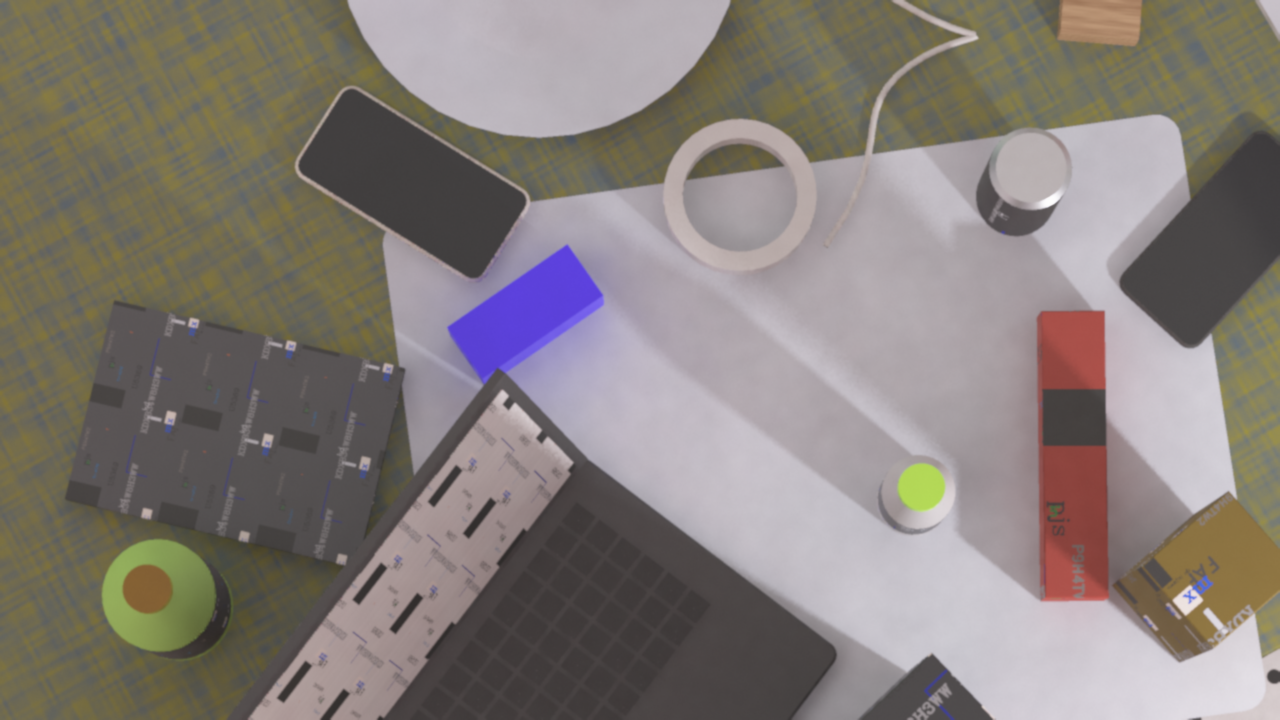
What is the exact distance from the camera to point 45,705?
10.167ft

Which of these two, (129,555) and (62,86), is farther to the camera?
(62,86)

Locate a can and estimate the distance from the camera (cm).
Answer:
[1023,181], 299.9 cm

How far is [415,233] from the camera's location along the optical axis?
10.248 feet

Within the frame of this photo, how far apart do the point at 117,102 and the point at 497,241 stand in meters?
0.27

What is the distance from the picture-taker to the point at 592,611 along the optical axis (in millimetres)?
3091

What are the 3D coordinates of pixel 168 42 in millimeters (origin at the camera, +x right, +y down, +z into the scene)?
(-315, -212, 3147)

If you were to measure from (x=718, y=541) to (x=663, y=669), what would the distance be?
93 mm

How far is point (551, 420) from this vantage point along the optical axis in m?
3.02

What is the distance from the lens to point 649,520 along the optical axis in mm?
3099

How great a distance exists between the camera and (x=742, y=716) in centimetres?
308.4

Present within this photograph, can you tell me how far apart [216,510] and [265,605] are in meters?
0.07

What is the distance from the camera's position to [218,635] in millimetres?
3069

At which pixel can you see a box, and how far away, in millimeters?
(1072,456), 3076 millimeters

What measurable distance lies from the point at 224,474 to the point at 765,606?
0.37 metres

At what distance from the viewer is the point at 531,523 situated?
308.8 centimetres

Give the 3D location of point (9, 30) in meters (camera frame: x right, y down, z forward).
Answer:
(-0.422, -0.220, 3.148)
